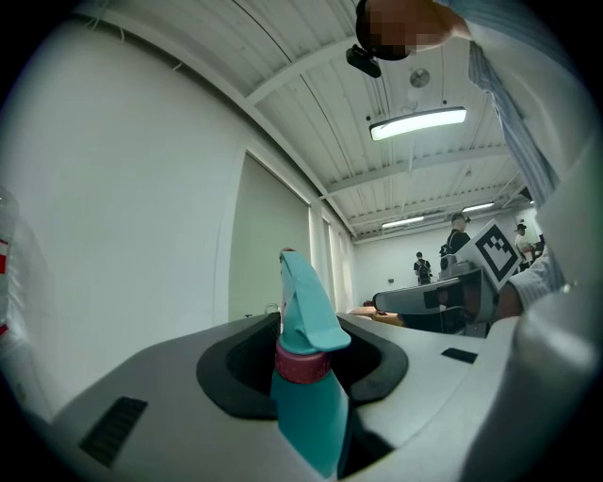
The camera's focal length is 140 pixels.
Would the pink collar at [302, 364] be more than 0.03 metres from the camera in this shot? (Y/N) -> Y
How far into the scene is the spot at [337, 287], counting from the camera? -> 2.97 metres
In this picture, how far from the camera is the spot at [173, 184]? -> 0.60 metres
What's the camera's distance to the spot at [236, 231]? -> 1.17 metres
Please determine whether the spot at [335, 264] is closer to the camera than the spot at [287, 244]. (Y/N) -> N
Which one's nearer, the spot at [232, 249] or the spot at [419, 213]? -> the spot at [232, 249]
